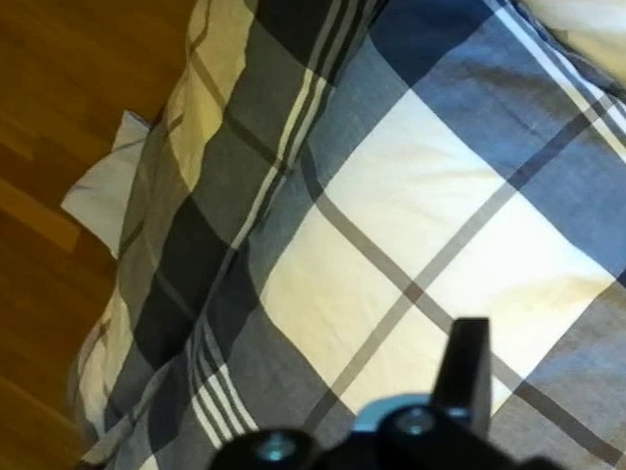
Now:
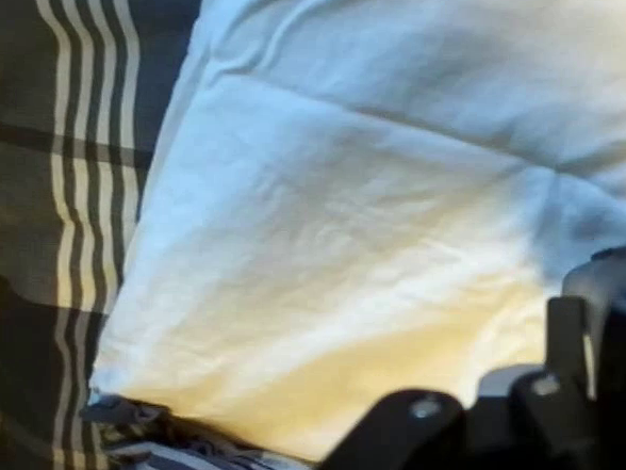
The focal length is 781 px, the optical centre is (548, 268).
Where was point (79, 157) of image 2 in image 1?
out of view
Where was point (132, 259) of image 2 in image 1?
out of view
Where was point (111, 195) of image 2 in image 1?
out of view
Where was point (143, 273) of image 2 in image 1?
out of view
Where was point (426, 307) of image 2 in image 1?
out of view
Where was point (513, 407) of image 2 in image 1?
on the gripper
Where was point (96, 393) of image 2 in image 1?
out of view
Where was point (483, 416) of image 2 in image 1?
on the gripper
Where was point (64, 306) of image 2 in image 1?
out of view
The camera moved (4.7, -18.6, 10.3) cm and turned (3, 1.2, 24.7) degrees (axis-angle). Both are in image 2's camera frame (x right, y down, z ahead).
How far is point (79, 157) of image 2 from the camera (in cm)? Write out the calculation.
Match in image 1: out of view, so can't triangulate
Estimated depth ~ 34.3 cm
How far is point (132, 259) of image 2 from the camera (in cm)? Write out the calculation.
Match in image 1: out of view, so can't triangulate
Estimated depth ~ 29.7 cm
